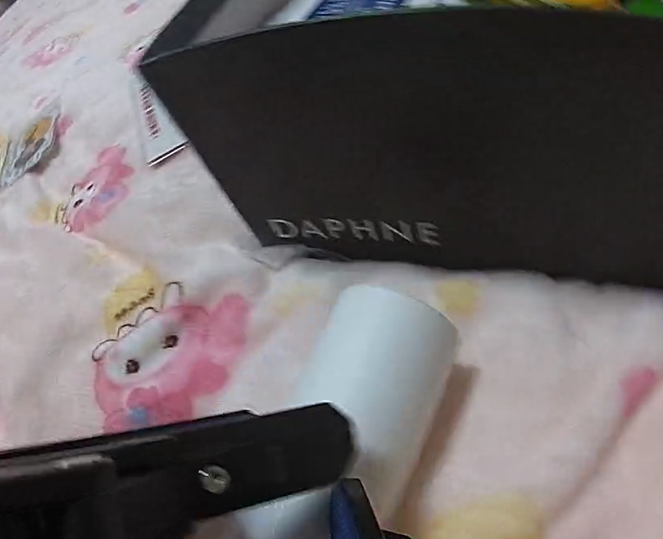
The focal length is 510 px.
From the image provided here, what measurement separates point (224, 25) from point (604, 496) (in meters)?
0.226

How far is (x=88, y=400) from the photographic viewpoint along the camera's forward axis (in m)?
0.205

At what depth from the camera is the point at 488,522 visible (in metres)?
0.127

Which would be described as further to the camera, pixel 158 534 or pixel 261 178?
pixel 261 178

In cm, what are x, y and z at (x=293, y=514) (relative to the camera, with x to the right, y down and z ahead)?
(-0.8, 5.7, 10.8)

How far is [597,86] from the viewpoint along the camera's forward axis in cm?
11.9

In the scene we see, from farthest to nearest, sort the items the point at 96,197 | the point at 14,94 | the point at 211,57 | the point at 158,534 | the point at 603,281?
1. the point at 14,94
2. the point at 96,197
3. the point at 603,281
4. the point at 211,57
5. the point at 158,534

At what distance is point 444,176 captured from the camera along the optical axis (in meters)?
0.168

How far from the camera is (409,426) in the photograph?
135 millimetres

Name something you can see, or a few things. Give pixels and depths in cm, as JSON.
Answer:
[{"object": "tube", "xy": [378, 366], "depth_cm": 13.9}]

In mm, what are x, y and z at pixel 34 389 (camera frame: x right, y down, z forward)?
(-149, 57, 218)

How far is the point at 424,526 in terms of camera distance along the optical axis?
0.133m

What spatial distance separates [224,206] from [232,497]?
18.5 centimetres

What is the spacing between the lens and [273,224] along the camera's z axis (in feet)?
0.717

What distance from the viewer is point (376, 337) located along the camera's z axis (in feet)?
0.469

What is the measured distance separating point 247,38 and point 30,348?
0.651 feet

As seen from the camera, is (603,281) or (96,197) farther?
(96,197)
